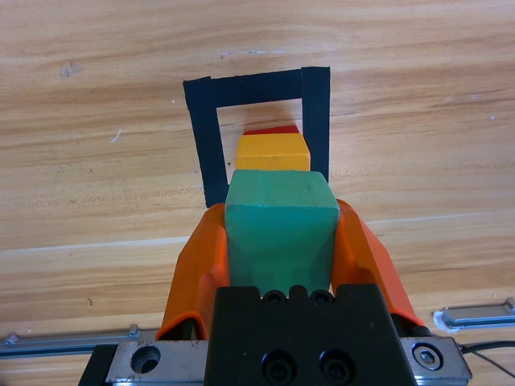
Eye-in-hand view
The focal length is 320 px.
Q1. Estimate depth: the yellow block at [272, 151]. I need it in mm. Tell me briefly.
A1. The range from the camera to the yellow block at [272, 151] is 169 mm.

